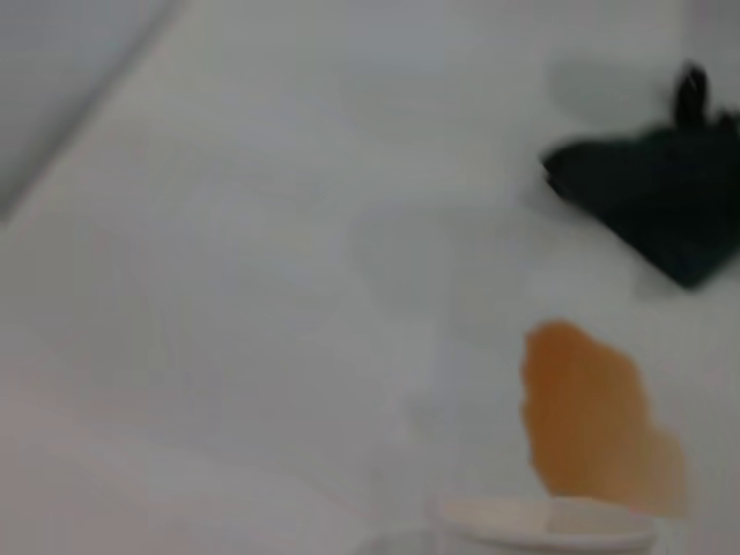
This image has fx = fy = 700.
3D dist the rag @ [659, 213] to pixel [737, 228] ... 3.7 cm
farther one between pixel [578, 66] and the rag @ [659, 213] ... pixel [578, 66]
measured depth of pixel [668, 311] ... 33.4 cm
the stain @ [590, 417] observed depth ... 30.6 cm
viewer distance to pixel [737, 228] ... 34.8 cm
camera-to-pixel [212, 324] distance ... 34.2 cm
